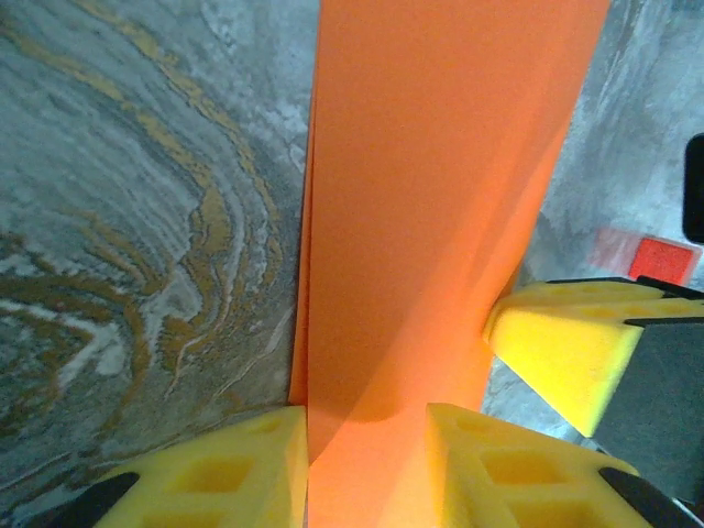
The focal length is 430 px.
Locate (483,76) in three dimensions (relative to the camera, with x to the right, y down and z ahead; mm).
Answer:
(28, -42, 96)

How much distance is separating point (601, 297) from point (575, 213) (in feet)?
0.143

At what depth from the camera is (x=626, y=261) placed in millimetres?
283

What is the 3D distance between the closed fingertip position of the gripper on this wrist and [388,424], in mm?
31

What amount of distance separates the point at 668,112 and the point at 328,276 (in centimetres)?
23.2

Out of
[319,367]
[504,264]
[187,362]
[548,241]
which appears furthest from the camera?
[548,241]

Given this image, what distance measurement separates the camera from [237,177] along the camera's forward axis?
0.063 m

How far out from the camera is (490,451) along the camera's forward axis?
0.069m

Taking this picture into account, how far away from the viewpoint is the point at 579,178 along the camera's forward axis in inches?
6.46

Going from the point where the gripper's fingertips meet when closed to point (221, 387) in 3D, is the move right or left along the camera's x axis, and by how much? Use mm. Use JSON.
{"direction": "left", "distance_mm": 25}

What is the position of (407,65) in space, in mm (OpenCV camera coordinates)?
(9, -36, 79)

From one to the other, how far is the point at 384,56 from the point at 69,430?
7.5cm

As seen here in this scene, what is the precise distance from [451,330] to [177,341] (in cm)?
8.4

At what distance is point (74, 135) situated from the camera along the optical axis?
47 mm

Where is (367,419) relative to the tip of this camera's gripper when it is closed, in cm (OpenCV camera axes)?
(0.1, 0.5, 2.0)

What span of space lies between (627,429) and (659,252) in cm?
21.4

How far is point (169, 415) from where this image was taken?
69 millimetres

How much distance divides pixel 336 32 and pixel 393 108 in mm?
18

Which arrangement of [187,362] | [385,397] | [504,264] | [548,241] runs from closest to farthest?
[187,362] → [385,397] → [504,264] → [548,241]

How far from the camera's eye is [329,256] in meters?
0.082

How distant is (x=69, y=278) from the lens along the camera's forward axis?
52mm

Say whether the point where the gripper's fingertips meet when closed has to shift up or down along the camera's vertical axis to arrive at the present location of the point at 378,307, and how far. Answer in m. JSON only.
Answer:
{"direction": "up", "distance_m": 0.025}

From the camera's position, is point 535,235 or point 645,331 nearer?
point 645,331

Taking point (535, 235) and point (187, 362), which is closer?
point (187, 362)

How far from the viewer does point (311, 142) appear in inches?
2.75

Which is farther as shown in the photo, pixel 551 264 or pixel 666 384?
pixel 551 264

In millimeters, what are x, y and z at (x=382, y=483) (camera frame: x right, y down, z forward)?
(8, 67, 132)
